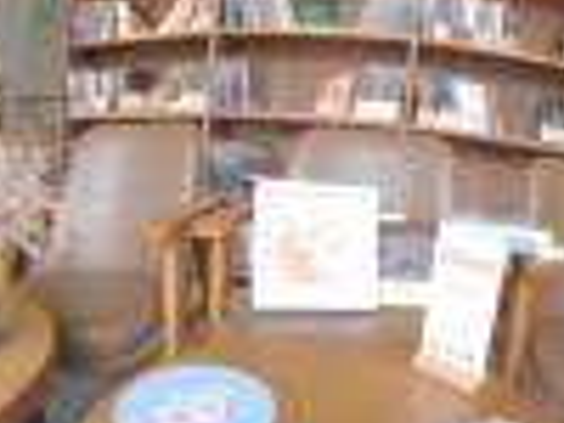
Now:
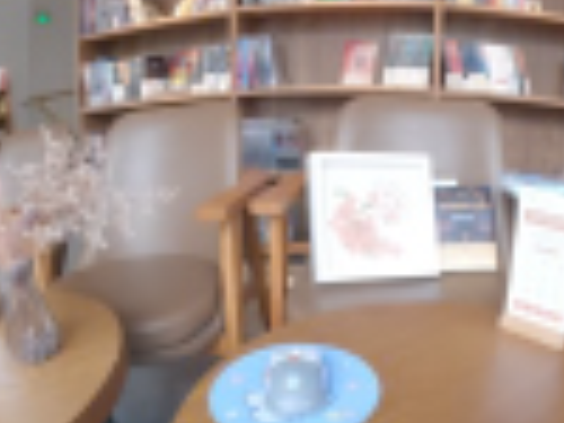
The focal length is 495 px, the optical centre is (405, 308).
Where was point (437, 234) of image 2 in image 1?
[377, 268]
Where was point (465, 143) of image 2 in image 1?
[416, 179]
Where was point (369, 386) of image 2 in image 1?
[265, 412]
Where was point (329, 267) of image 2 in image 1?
[267, 294]
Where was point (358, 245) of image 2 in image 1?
[297, 274]
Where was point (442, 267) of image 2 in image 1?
[381, 302]
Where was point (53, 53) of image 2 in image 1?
[49, 54]
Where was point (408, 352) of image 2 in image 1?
[314, 382]
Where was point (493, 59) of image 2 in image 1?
[465, 96]
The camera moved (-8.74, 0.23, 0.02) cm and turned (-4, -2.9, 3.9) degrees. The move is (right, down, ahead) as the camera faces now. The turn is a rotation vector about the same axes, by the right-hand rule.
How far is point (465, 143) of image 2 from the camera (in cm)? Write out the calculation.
Same point in image 1: (416, 179)
Lens distortion: too large to triangulate
Estimated depth ≈ 122.2 cm
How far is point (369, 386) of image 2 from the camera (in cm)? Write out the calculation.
Same point in image 1: (265, 412)
Lens distortion: too large to triangulate
Estimated depth ≈ 58.5 cm
